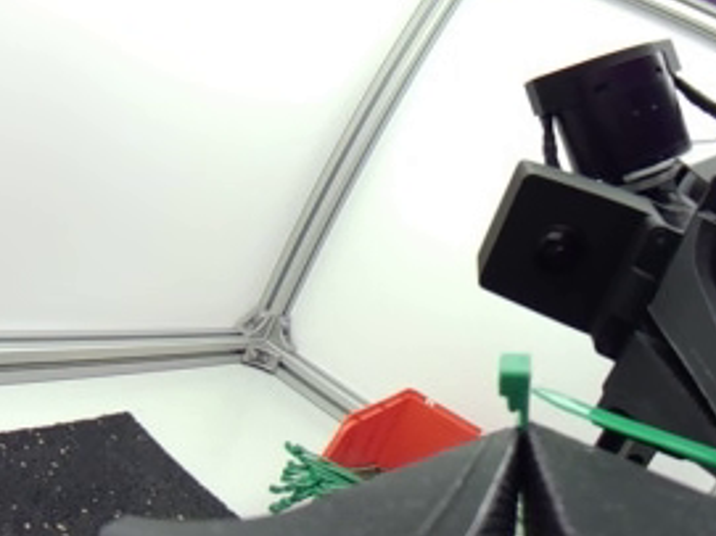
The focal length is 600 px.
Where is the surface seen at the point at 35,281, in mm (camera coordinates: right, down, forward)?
(-345, 11, 569)

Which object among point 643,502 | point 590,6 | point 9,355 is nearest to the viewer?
point 643,502

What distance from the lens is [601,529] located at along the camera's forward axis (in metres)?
0.048

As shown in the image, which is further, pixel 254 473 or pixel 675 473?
pixel 675 473

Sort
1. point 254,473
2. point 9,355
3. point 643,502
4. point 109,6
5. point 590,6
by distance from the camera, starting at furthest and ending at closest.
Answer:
point 590,6 > point 254,473 > point 9,355 > point 109,6 > point 643,502

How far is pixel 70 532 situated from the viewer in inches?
15.15

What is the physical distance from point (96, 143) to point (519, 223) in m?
0.504

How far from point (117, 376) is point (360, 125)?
1.638 ft

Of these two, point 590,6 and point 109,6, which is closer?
point 109,6

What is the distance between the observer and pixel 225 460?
62.0 centimetres

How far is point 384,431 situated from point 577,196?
54.9 centimetres

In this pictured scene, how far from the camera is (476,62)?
33.67 inches

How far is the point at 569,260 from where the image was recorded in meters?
0.185

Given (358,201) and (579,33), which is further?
(358,201)

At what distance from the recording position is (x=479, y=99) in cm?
84.9

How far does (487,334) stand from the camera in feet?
2.688

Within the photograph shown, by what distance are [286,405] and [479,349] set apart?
28.6cm

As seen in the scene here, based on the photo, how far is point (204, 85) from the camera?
64.0cm

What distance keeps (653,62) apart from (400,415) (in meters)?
0.567

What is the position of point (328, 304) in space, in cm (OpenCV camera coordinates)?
(-4.6, 5.7, 93.1)

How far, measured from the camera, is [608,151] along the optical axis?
0.754 ft

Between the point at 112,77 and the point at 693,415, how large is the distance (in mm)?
570

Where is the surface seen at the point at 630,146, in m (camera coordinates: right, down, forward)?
(0.111, -0.052, 0.227)
